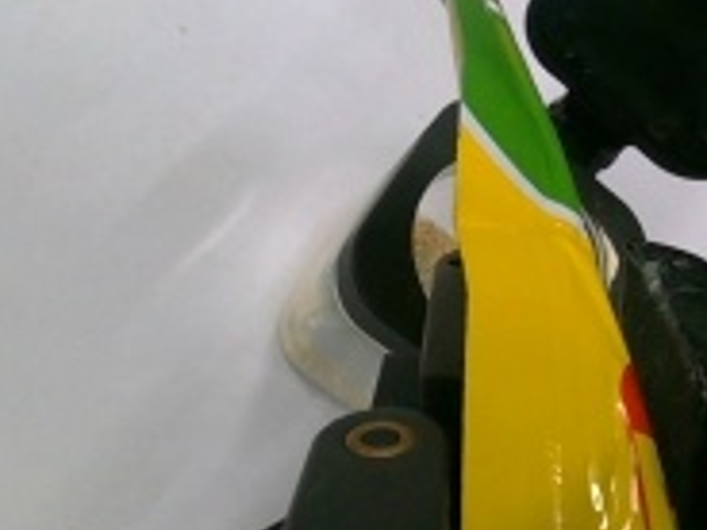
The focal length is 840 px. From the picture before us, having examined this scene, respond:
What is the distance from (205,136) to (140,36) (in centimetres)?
3.9

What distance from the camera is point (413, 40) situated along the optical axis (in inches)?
12.75

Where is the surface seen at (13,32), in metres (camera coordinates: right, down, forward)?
(-0.102, -0.071, 0.277)

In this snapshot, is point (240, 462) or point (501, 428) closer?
point (501, 428)

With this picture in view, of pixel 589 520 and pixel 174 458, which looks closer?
pixel 589 520

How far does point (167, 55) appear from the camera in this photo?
291 millimetres

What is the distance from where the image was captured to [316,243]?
288 mm

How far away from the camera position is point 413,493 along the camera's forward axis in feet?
0.223

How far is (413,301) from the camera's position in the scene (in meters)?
0.203

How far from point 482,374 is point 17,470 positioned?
195mm

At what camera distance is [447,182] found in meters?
0.215

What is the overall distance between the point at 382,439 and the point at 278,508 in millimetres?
193

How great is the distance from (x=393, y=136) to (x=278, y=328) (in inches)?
3.34

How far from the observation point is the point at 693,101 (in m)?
0.209

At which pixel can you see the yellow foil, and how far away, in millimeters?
(536,474), 77 millimeters

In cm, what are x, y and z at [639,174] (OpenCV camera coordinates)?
(12.1, -3.8, 34.0)

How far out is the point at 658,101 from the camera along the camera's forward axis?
215 millimetres
